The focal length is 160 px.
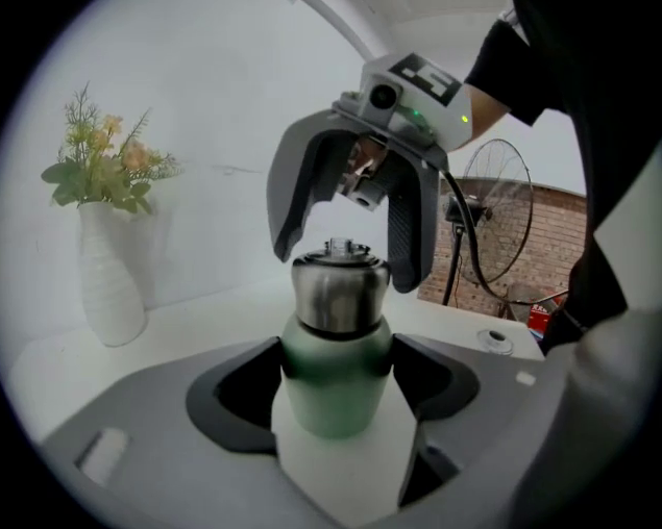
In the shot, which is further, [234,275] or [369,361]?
[234,275]

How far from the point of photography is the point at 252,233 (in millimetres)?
378

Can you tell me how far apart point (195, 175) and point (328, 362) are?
0.404 m

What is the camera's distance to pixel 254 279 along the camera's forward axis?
1.352ft

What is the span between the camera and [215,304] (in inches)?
11.29

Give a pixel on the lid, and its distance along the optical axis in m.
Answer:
(338, 294), 0.082 m

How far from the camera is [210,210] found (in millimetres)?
286

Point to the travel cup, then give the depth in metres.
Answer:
(336, 378), 0.083 metres

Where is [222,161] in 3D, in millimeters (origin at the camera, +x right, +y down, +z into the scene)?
(-244, -231, 275)

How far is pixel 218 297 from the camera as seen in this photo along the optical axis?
0.318 metres

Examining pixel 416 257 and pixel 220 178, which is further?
pixel 220 178

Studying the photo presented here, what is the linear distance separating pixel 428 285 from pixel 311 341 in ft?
4.694

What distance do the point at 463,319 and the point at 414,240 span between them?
325mm

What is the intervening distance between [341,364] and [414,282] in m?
0.069

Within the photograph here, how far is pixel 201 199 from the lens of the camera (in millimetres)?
266

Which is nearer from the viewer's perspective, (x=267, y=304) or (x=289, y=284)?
(x=267, y=304)

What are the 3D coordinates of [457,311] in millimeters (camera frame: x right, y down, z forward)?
(299, 113, 306)

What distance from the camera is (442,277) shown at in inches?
46.12

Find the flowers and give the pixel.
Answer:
(102,158)

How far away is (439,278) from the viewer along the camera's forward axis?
1.184m
